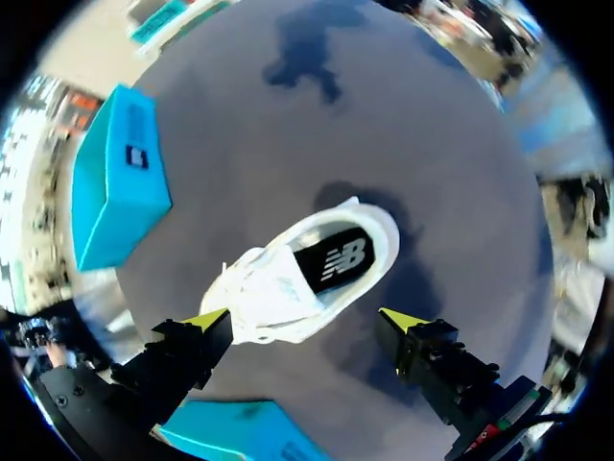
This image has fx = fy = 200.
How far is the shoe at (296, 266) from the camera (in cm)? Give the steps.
Real span ≈ 8.9 cm
Edge pixels: (278, 235), (329, 321)
Span in the image = √((329 - 278)² + (321 - 235)²) = 100 px
Distance = focal length × real span / span in the image = 200 × 8.9 / 100 = 17.8 cm
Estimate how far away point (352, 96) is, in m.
0.25
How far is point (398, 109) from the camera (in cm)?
23.7
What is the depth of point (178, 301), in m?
0.32
